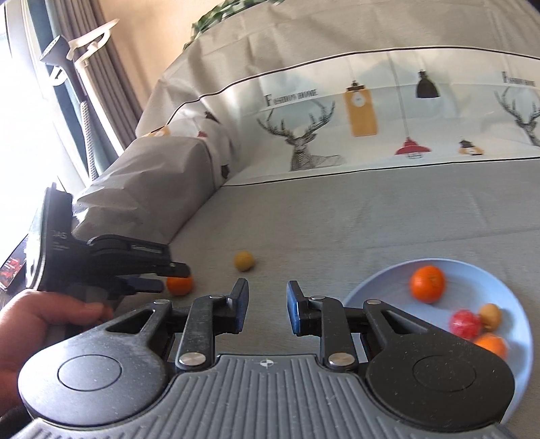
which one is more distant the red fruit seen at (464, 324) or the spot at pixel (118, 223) spot at pixel (118, 223)
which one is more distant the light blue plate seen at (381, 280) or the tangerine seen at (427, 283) light blue plate
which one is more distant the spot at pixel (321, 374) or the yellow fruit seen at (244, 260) yellow fruit seen at (244, 260)
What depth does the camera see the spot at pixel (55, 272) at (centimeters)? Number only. 16.7
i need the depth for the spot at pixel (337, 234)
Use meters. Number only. 0.349
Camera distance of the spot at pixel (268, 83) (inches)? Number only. 21.6
